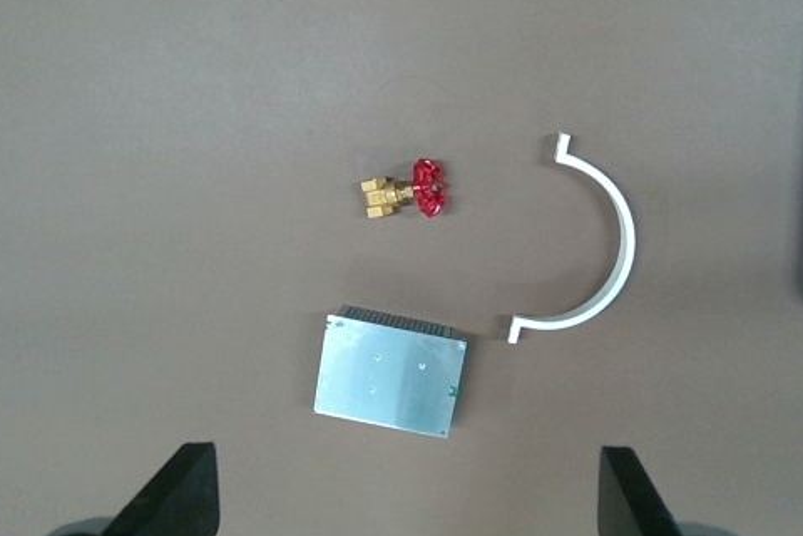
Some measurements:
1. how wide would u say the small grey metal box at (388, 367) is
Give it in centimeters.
13.1cm.
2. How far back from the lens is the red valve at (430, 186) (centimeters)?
56.7cm.
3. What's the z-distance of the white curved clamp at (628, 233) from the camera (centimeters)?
58.2cm.
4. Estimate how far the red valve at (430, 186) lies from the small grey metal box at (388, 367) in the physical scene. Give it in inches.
6.8in.
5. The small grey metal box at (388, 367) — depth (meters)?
0.602m.
